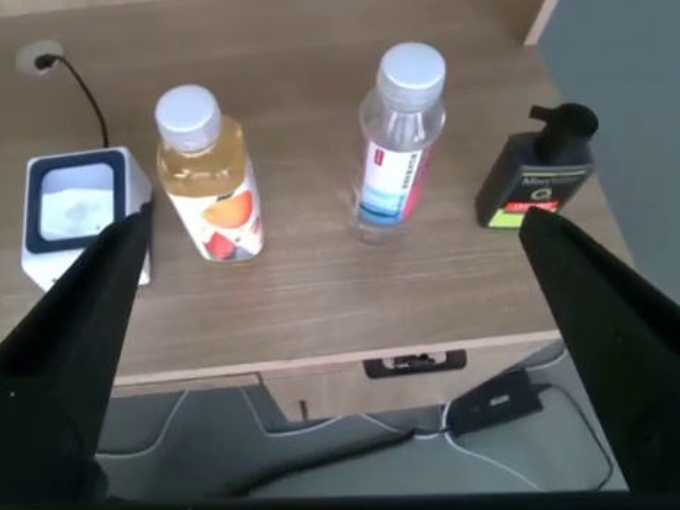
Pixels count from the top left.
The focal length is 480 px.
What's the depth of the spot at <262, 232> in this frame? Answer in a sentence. Along the camera's viewing axis, the spot at <262, 232> is 17.5 inches out.
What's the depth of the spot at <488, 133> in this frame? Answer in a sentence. Along the camera's viewing axis, the spot at <488, 133> is 20.9 inches out.
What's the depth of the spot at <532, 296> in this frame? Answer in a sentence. Along the camera's viewing axis, the spot at <532, 296> is 17.8 inches out.
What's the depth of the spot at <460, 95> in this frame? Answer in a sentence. Along the camera's viewing axis, the spot at <460, 95> is 21.6 inches out.
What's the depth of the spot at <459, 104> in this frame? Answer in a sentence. Along the camera's viewing axis, the spot at <459, 104> is 21.4 inches out.
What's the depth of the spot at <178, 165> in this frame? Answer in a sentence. Along the camera's viewing axis, the spot at <178, 165> is 12.6 inches out.
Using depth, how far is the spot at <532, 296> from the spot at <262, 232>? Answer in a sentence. From the spot at <532, 296> to the spot at <262, 232> it is 10.1 inches.
